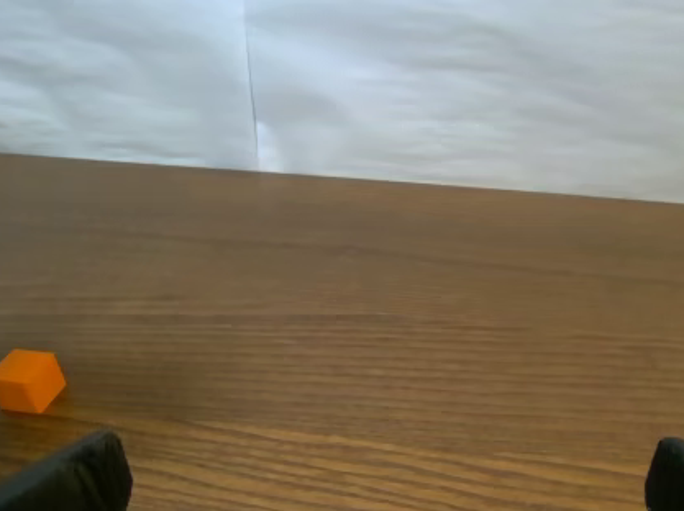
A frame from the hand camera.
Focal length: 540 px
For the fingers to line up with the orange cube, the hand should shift 21.5 cm to the left.
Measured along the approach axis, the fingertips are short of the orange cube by 17.6 cm.
